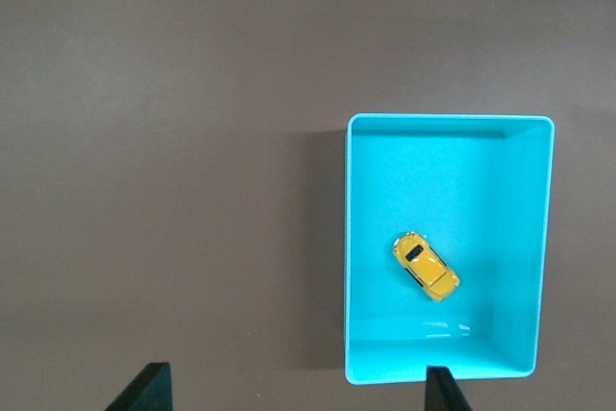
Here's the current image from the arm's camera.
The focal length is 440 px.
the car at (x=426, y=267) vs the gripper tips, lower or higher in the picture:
Higher.
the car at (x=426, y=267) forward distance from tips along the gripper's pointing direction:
0.411 m.
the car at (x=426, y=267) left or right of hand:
Right.
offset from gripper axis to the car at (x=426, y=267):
0.142 m to the right, then 0.054 m down.
